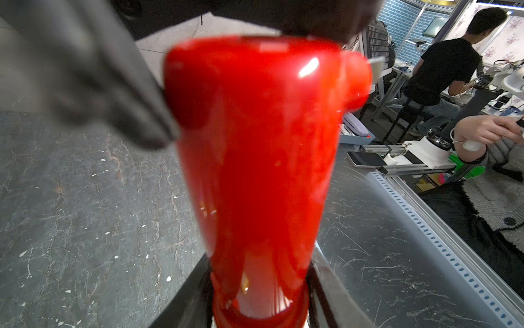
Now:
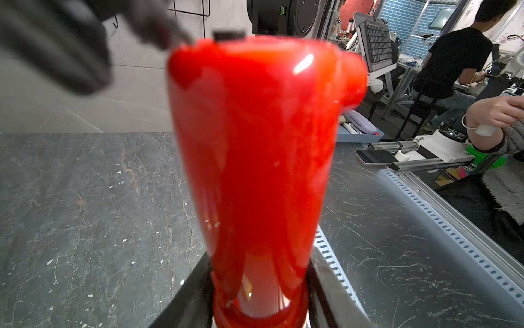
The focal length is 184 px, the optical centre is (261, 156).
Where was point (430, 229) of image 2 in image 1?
[413, 232]
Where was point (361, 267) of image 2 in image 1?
[347, 267]
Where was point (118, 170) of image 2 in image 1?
[101, 157]
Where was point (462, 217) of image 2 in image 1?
[442, 222]
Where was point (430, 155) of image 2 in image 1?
[416, 160]
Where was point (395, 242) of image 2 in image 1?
[380, 243]
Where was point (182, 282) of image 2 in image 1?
[169, 279]
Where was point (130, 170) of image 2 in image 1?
[115, 158]
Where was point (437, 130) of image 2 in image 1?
[425, 137]
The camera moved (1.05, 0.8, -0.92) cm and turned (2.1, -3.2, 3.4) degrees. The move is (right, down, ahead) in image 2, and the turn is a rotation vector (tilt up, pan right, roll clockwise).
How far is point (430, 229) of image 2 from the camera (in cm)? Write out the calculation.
Match in image 1: (413, 232)
Lens distortion: small
Without the rotation = (413, 232) rotated by (-2.1, 3.2, -3.4) degrees = (439, 234)
Parallax in x = 439 − 430 = 9 px, too small to triangulate
Depth ≈ 47.6 cm
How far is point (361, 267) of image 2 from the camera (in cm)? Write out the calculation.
Match in image 1: (347, 267)
Lens distortion: small, but non-square pixels can throw off triangulation
Depth ≈ 38.0 cm
